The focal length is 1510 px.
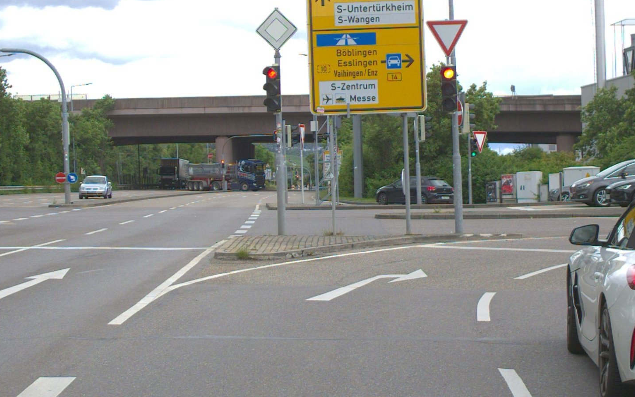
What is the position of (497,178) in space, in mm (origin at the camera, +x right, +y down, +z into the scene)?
(8565, -965, 72209)

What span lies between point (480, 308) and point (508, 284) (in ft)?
10.2

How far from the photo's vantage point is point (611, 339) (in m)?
9.23

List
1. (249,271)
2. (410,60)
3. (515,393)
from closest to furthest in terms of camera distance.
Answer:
(515,393)
(249,271)
(410,60)

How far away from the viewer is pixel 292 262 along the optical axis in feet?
73.0

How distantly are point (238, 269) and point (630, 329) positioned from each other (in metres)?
12.8

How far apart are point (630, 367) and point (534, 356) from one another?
10.4 feet

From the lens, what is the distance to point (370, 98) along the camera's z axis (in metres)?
29.3

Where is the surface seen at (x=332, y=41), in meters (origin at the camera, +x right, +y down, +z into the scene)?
(0.28, -3.02, 29.28)

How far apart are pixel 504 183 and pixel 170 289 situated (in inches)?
2192

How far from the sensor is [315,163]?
62.1 meters

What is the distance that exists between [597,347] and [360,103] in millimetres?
19199

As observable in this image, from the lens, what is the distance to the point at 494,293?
16928 mm

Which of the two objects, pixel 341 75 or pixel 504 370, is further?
pixel 341 75

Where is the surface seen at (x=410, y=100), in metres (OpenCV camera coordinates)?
(1.80, -1.89, 29.26)

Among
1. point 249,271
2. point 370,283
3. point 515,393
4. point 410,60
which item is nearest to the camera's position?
point 515,393

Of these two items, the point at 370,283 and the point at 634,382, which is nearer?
the point at 634,382

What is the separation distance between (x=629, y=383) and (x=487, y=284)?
9.84 meters

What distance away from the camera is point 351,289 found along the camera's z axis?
58.0 feet

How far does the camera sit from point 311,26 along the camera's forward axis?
2931cm

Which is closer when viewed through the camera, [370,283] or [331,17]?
[370,283]

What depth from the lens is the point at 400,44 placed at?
29.3m

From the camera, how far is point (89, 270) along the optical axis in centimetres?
2064
